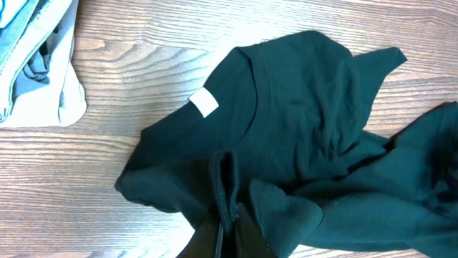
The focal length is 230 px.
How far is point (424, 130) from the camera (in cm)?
37.6
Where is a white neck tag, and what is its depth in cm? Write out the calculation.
Position in the image: (202, 99)
Edges: (196, 92), (211, 111)
Size in pixels = √((211 − 196)² + (111 − 92)²) = 24 px
Actual size ≈ 3.3 cm
Depth = focal length × actual size ÷ size in pixels = 230 × 3.3 ÷ 24 = 31.6 cm
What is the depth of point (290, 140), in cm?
34.0
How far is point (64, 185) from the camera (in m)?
0.303
